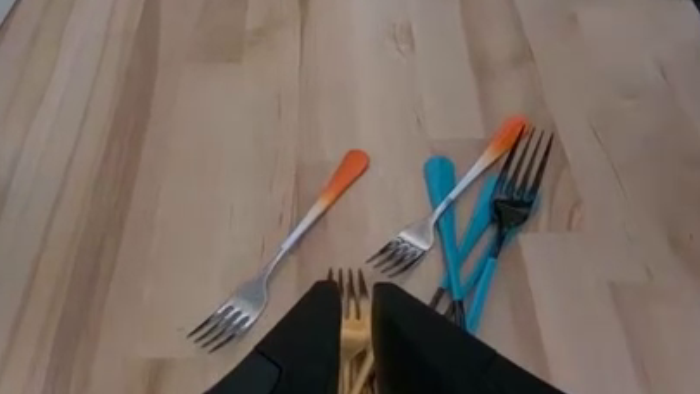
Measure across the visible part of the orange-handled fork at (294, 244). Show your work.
Physical size ≈ 16.1 cm
Edge pixels: (205, 347), (367, 161)
Size in pixels = sqrt((367 - 205)^2 + (347 - 161)^2) = 247 px
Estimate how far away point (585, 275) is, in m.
0.333
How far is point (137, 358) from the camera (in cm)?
31.3
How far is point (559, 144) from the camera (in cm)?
39.0
